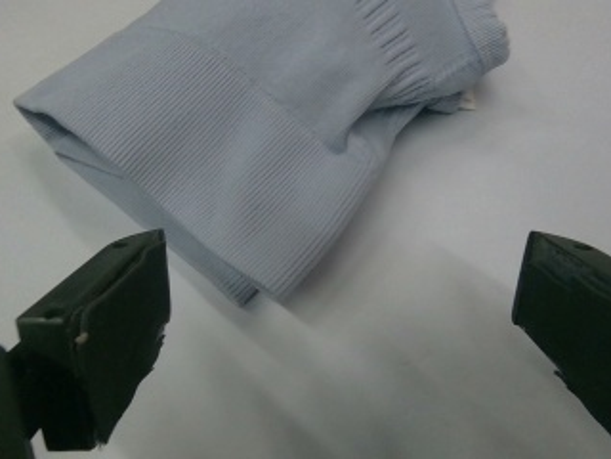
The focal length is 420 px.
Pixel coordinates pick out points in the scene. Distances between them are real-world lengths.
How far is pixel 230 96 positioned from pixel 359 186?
0.192 ft

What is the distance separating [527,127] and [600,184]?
40mm

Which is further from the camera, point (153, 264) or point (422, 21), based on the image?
point (422, 21)

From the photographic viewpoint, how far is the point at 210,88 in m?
0.15

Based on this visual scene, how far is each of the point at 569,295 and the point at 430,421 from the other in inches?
2.40

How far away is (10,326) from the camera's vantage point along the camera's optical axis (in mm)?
141

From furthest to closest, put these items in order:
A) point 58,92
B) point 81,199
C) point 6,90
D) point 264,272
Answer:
point 6,90
point 81,199
point 58,92
point 264,272

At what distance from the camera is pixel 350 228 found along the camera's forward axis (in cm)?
16.0

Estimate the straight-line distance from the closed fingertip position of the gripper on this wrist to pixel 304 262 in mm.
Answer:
26

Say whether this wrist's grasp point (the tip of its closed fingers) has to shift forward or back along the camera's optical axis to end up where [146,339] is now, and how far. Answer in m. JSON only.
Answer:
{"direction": "back", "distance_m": 0.032}

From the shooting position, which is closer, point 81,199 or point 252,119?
point 252,119

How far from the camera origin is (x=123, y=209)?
169mm

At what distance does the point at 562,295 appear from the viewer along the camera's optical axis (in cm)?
7.9

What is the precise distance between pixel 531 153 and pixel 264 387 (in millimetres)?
147

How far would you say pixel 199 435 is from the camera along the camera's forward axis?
11.8 centimetres

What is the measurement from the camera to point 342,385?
0.412 ft

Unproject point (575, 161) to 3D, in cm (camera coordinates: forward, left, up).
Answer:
(17.7, -11.5, 2.9)

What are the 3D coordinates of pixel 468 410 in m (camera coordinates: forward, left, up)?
(0.120, -0.047, -0.052)

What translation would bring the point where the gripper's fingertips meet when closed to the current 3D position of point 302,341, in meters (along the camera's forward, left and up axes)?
(0.022, 0.008, -0.030)

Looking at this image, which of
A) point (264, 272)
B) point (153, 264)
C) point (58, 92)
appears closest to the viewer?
point (153, 264)

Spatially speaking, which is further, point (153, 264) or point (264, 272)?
point (264, 272)

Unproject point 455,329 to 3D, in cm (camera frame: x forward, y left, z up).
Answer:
(13.5, -4.8, -3.2)

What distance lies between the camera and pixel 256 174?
148 millimetres

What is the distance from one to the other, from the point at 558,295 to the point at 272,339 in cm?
8.4

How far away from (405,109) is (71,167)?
15.0 cm

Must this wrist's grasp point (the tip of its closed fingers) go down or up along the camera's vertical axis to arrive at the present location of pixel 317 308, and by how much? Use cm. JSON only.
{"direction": "down", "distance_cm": 2.0}

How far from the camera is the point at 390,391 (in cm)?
12.4
